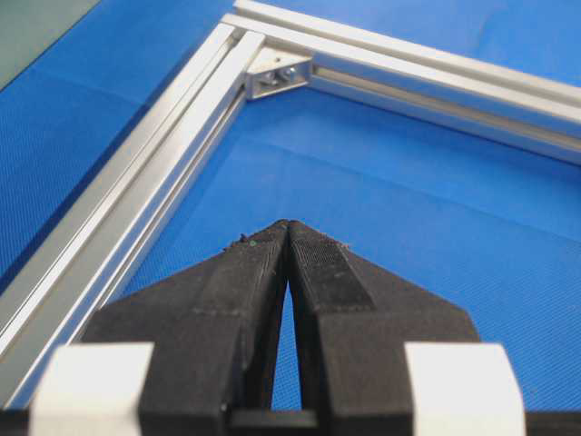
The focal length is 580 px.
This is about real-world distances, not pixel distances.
Prompt: Compute the norm of the vector from the spot at pixel (444, 155) to the spot at pixel (313, 32).
Response: 4.3 inches

Prompt: Give the 3D distance separating the spot at pixel (334, 113) and the spot at pixel (526, 247).
Response: 5.1 inches

Prompt: Camera distance of the spot at pixel (444, 155)?
Response: 12.8 inches

